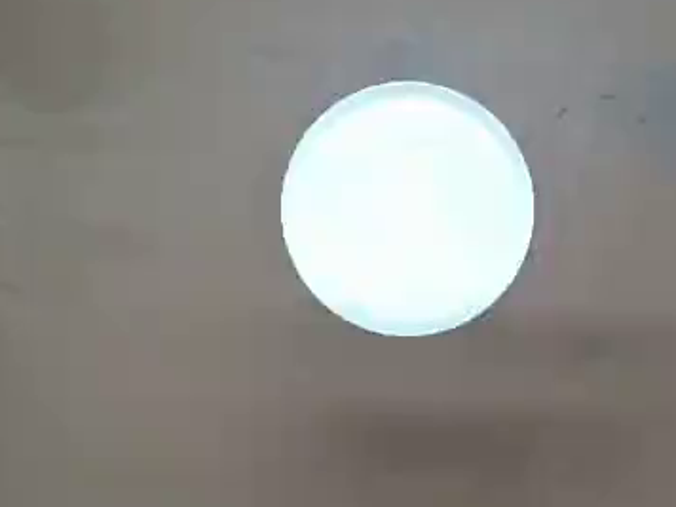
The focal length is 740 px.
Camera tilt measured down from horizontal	80°
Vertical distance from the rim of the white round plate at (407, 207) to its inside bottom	1.9cm
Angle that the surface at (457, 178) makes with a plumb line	76°
